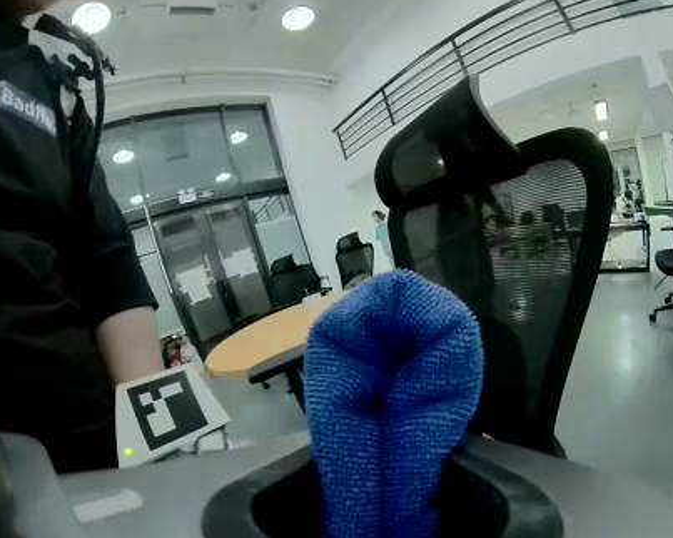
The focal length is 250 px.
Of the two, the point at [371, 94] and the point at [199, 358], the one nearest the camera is the point at [199, 358].
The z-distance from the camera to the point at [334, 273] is 5.2 m.
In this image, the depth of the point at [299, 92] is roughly 5.1 m.
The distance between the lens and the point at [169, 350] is 3.8 m.
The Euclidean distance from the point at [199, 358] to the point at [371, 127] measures 5.0 m.
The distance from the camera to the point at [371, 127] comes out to 4.6 m.
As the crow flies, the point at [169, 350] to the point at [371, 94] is 5.6 m.
